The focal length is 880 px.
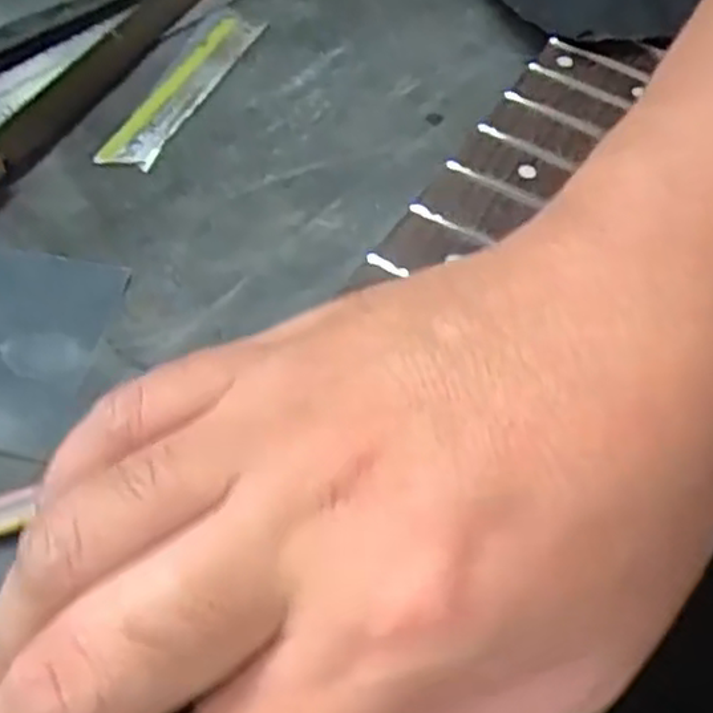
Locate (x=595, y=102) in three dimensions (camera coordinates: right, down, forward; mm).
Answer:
(84, -89, 310)

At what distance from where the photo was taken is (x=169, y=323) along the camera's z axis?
0.277 m

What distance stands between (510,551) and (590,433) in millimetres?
27

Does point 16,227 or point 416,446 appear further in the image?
point 16,227

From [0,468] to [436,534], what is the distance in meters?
0.150

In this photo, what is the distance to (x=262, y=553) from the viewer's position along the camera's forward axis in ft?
0.471

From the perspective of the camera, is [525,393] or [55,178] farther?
[55,178]

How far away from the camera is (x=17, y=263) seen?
11.26 inches

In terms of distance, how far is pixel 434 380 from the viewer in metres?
0.160

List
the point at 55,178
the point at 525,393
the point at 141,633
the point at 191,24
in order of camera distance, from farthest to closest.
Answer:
the point at 191,24
the point at 55,178
the point at 525,393
the point at 141,633

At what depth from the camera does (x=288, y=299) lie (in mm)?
287

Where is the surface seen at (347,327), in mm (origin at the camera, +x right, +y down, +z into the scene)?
(-2, -6, 175)

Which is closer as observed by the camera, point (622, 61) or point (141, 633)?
point (141, 633)

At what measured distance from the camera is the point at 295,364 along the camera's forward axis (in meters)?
0.171

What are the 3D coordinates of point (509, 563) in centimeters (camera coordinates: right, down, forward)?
(2.5, 3.4, 14.3)

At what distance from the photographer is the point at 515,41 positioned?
14.54 inches

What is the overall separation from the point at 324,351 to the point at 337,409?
0.054 ft

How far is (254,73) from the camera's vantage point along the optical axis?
1.170ft

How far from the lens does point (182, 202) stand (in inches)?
12.12

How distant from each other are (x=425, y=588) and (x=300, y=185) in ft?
0.672

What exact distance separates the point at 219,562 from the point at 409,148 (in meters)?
0.223

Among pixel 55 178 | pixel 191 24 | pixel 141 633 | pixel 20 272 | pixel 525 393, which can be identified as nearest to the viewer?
pixel 141 633

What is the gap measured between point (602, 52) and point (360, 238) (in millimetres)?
115
